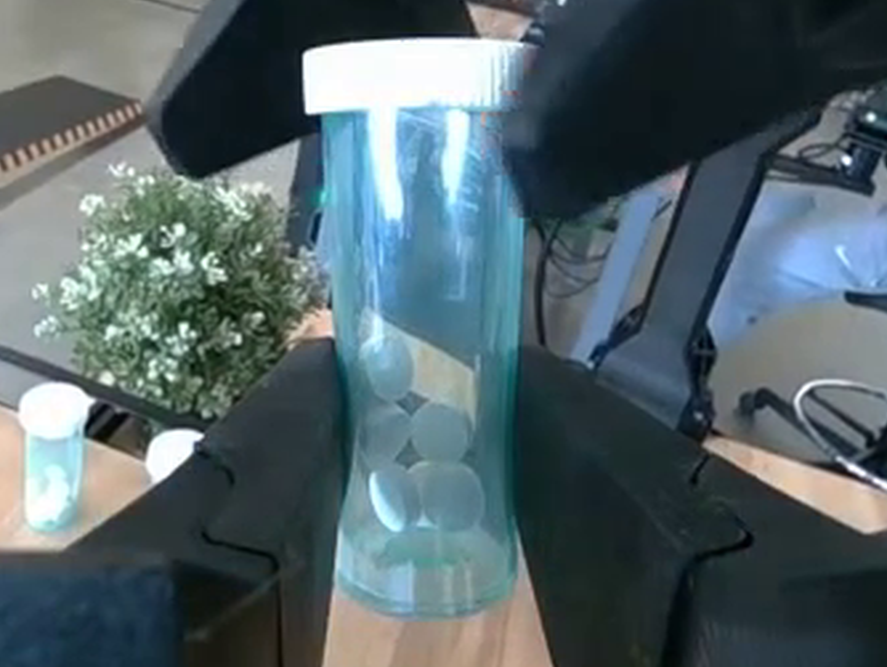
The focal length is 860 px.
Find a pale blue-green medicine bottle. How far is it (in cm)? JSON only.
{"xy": [410, 94], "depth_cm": 9.5}
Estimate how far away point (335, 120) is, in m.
0.099
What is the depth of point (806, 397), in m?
2.218
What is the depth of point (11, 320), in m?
2.101
